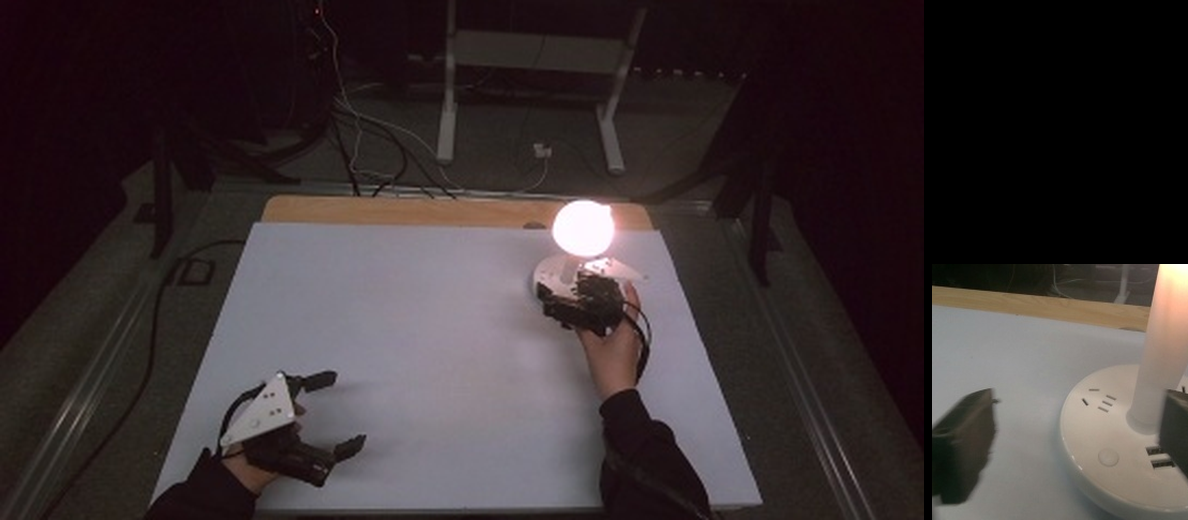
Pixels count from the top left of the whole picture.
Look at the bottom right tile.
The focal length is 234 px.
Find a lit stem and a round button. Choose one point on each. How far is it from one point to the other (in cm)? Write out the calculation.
Lit stem: at (1175, 333), depth ≈ 9.7 cm
Round button: at (1108, 457), depth ≈ 14.2 cm
Difference in the image plane ≈ 6.7 cm
Depth difference = 14.2 − 9.7 = 4.5 cm
Straight-line distance = √(difference in the image plane² + depth difference²) = √(6.7² + 4.5²) = 8.1 cm
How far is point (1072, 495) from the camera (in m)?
0.156
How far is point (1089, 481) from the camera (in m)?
0.135
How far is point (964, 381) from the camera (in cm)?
24.2
